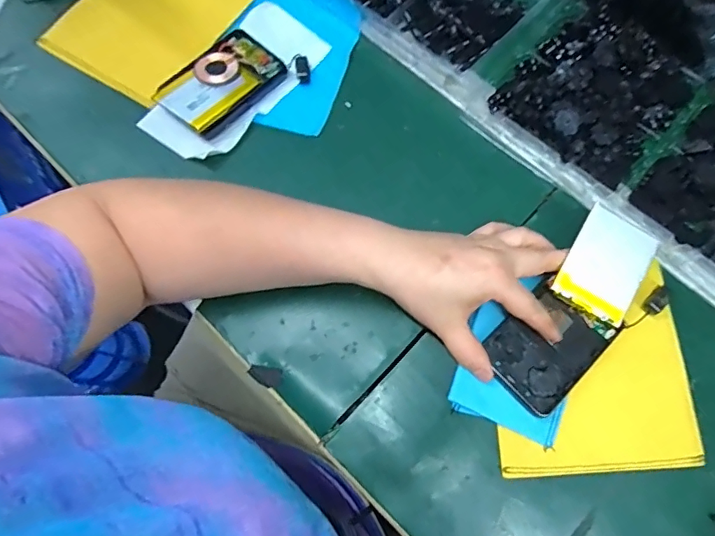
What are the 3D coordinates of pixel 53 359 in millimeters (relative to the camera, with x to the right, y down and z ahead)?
(-165, 50, 290)

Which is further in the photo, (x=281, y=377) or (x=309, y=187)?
(x=309, y=187)

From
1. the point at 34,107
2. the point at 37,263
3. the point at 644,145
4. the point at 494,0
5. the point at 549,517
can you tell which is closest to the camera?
the point at 37,263

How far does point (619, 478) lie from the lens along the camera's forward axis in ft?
1.114

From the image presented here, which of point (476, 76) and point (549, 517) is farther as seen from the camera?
point (476, 76)

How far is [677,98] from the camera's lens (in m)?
0.415

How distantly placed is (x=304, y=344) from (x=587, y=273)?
23.4 centimetres

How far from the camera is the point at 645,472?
13.31 inches

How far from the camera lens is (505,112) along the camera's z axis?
42.1cm

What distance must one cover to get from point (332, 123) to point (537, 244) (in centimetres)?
22.6

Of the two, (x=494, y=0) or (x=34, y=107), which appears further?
(x=34, y=107)

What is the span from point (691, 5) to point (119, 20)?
589 mm

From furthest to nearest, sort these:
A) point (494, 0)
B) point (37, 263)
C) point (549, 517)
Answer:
point (494, 0) → point (549, 517) → point (37, 263)

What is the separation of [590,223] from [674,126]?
149mm

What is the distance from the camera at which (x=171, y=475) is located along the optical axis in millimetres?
280

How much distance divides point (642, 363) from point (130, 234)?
39.7cm

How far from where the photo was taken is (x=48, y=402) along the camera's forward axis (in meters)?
0.262

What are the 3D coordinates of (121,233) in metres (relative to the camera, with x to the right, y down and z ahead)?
(-0.166, -0.024, 0.368)

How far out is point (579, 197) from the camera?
410 mm

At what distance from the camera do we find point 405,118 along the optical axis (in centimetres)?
45.5

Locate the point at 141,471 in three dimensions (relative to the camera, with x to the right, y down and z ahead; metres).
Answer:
(-0.111, 0.107, 0.270)

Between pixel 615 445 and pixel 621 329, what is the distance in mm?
88

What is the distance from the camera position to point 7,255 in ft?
0.941
